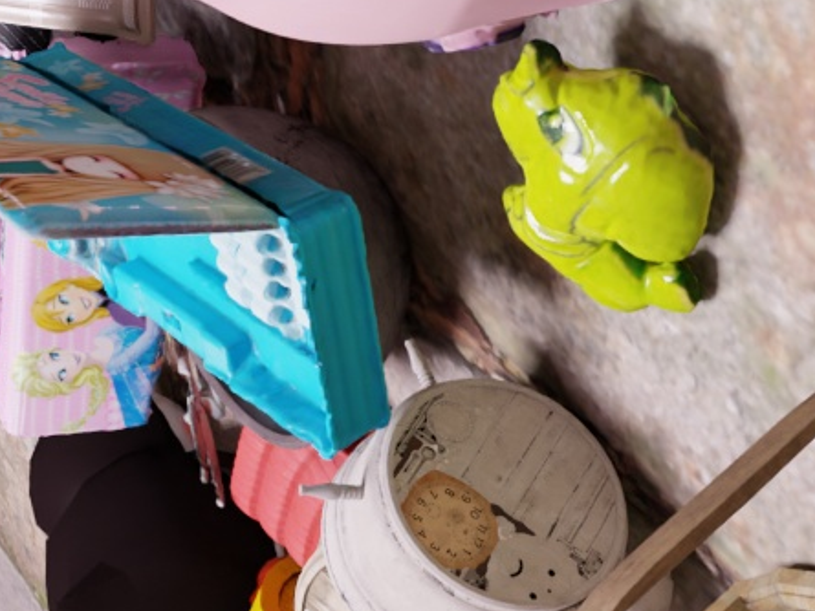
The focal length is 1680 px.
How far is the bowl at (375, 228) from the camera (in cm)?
68.3
